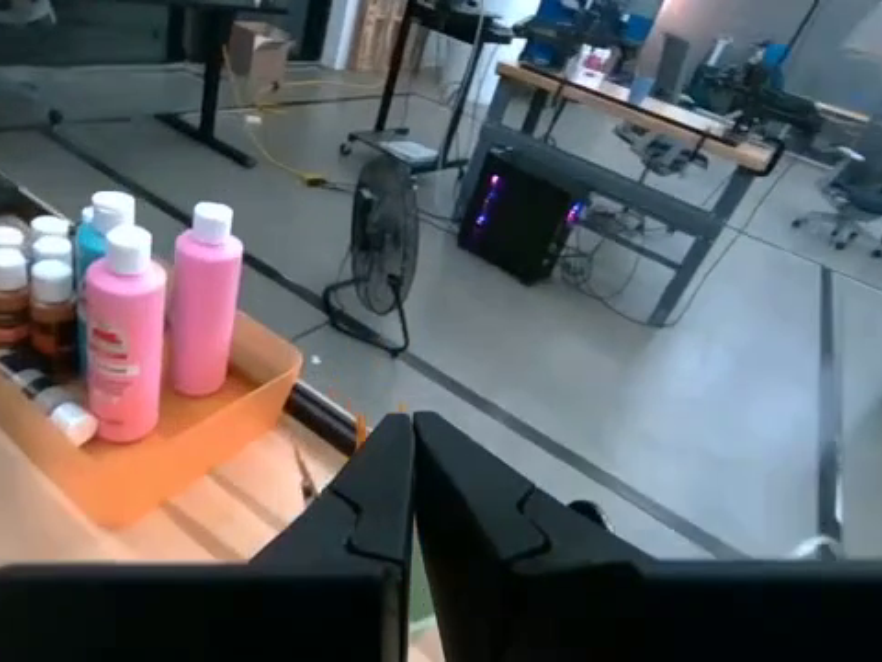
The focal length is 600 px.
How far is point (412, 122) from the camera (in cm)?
402.7
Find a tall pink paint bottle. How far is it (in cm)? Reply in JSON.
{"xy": [124, 276], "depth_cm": 37.5}
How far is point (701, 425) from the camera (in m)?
2.187
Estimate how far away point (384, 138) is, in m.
3.574
